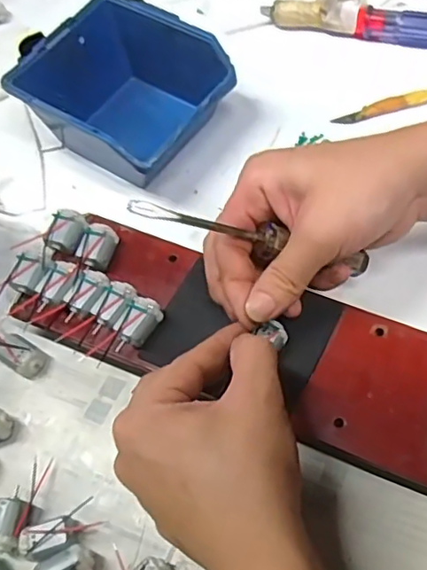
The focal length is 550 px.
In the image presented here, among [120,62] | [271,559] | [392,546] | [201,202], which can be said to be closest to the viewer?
[271,559]

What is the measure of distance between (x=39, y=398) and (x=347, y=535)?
0.686 ft

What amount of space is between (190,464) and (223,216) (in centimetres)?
13.8

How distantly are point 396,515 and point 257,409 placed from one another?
0.12 m

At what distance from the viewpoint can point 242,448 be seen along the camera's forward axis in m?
0.23

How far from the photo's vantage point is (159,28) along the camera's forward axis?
44.6 centimetres

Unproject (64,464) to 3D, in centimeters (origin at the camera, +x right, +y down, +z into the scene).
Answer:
(-8.8, 10.9, 33.8)

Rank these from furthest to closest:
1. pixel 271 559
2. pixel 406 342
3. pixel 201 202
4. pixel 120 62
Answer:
pixel 120 62, pixel 201 202, pixel 406 342, pixel 271 559

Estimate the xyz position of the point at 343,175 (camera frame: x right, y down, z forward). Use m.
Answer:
(0.064, -0.052, 0.275)

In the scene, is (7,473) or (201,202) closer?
(7,473)

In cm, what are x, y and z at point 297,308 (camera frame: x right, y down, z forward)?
(4.8, 1.4, 31.3)

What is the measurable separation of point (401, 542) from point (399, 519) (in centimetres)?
1.3

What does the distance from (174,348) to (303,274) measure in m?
0.09

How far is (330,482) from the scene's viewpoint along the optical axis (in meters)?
0.29

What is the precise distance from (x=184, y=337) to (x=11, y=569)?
0.16 metres

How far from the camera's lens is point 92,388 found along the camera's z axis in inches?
14.21

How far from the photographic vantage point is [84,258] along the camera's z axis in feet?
1.21

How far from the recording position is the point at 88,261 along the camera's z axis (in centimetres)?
36.6

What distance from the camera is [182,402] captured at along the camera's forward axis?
25.2cm

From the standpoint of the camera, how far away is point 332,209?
0.27 metres

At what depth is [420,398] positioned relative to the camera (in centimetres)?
28.1

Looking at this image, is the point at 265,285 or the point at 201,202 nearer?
the point at 265,285

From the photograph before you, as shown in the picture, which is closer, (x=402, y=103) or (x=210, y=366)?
(x=210, y=366)
